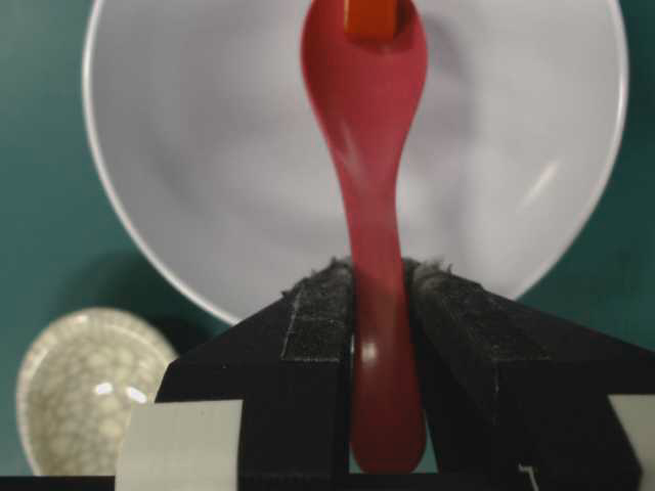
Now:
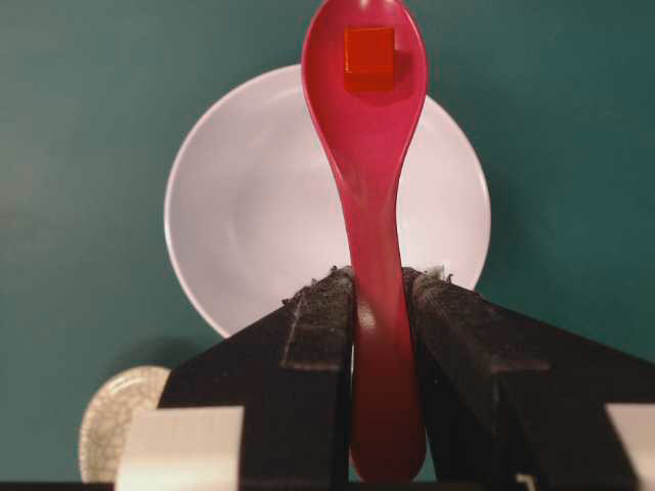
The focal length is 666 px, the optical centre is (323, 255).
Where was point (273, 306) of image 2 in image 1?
[272, 221]
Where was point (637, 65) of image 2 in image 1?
out of view
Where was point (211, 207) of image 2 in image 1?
[169, 73]
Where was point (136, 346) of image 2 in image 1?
[89, 266]
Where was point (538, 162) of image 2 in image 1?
out of view
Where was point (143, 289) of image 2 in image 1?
[92, 187]
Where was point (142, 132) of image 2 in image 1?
out of view
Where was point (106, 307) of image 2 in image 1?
[44, 213]
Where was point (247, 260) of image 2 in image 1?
[232, 150]
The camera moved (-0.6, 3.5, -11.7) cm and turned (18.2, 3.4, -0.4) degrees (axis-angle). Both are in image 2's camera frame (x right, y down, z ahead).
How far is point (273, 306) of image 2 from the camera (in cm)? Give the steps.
Same point in image 1: (272, 221)
Lens distortion: small
Without the rotation = (272, 221) rotated by (-18.2, -3.4, 0.4) degrees = (229, 437)
Parallax in y = 437 - 306 = 131 px
Pixels from centre = 437 - 255 = 182 px
Depth = (focal length * move down - pixels from centre * move ahead) / parallax = (666 * 3.5 - 182 * (-11.7)) / 131 = (2331 - (-2129.4)) / 131 = 4460.4 / 131 = 34.0 cm
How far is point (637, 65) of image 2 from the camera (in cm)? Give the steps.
Same point in image 1: out of view, so can't triangulate
Estimated depth ≈ 40.4 cm
